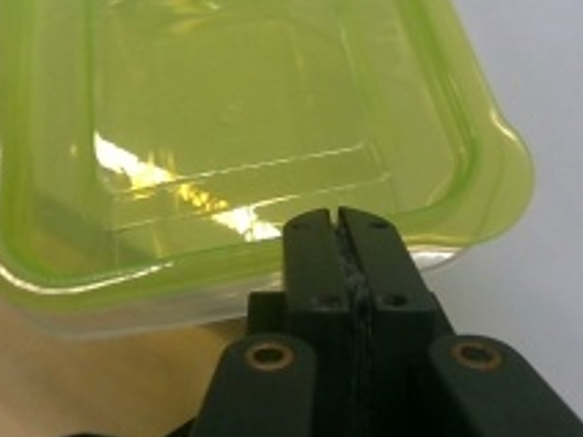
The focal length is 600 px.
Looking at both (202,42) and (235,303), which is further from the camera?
(202,42)

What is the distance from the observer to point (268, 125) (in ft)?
0.614

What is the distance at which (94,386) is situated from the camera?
0.176 meters

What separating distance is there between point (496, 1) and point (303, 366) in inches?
7.14

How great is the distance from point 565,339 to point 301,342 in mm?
107

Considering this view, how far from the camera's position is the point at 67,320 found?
6.24 inches

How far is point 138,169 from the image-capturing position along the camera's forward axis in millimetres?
182

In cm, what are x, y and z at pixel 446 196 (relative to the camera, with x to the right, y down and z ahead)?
(4.4, -0.6, 17.0)

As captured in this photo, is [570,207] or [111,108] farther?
[111,108]

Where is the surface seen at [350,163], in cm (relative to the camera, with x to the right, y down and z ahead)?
(1.8, -1.6, 18.0)

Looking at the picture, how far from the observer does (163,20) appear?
210 millimetres

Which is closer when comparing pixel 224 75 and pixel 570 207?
pixel 570 207

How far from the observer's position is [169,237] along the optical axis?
171 millimetres

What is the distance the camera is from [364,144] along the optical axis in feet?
0.599

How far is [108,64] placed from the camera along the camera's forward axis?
0.202 m

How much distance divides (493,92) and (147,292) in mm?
124

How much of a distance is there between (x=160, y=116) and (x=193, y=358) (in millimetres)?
77

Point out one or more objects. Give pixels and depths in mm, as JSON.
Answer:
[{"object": "container", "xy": [224, 72], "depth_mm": 198}]
